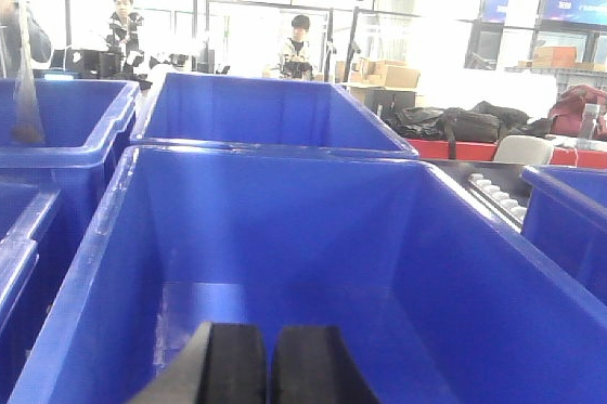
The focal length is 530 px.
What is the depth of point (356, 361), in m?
0.548
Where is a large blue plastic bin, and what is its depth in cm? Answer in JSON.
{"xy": [192, 108], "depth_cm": 102.2}
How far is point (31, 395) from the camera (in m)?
0.247
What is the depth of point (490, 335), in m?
0.460
